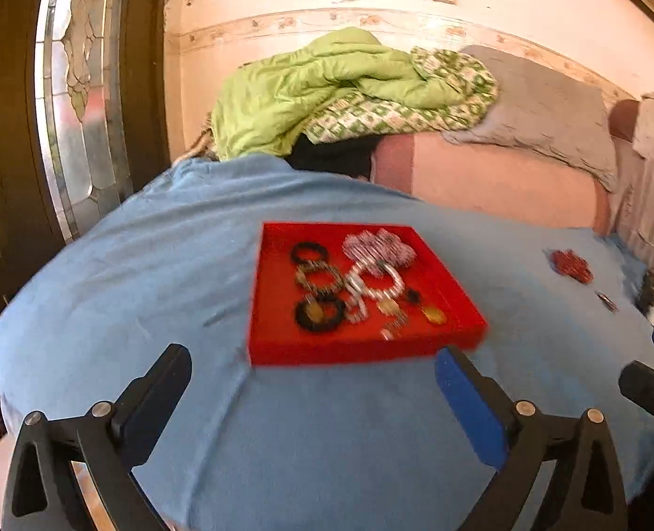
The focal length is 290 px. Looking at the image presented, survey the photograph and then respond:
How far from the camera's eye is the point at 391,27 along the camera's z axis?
711 mm

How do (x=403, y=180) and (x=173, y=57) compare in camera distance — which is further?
(x=173, y=57)

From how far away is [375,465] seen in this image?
0.175m

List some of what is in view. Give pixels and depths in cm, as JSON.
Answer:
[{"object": "green quilt", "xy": [335, 85], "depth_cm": 70.6}, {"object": "red tray", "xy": [272, 329], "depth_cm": 28.5}]

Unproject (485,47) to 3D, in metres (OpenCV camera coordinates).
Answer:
(0.517, -0.691, 0.617)

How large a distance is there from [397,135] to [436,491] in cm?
75.4

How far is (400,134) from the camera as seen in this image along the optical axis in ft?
2.274

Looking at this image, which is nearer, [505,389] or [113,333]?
[505,389]

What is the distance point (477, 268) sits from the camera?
0.423 m

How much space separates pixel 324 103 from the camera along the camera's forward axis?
0.720 m

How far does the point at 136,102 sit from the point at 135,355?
103.4cm

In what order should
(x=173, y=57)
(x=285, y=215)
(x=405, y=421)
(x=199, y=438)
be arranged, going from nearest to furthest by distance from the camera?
(x=199, y=438) → (x=405, y=421) → (x=285, y=215) → (x=173, y=57)

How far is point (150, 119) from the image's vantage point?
0.876 metres

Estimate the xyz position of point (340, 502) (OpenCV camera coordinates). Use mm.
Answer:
(12, 166, 152)

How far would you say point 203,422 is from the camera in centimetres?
19.3

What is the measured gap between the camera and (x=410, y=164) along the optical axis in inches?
27.34

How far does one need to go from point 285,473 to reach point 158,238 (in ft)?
1.286

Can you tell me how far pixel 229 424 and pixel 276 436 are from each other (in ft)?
0.130
